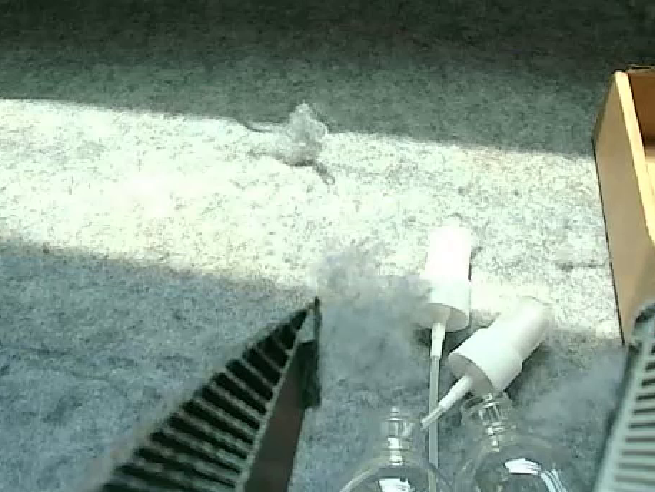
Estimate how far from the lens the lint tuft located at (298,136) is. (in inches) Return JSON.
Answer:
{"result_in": 12.5}
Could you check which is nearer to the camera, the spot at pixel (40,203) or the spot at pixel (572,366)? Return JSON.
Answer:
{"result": "spot at pixel (572,366)"}
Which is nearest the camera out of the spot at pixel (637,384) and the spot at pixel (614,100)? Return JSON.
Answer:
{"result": "spot at pixel (637,384)"}
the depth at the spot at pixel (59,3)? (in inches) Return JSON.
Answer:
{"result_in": 15.2}
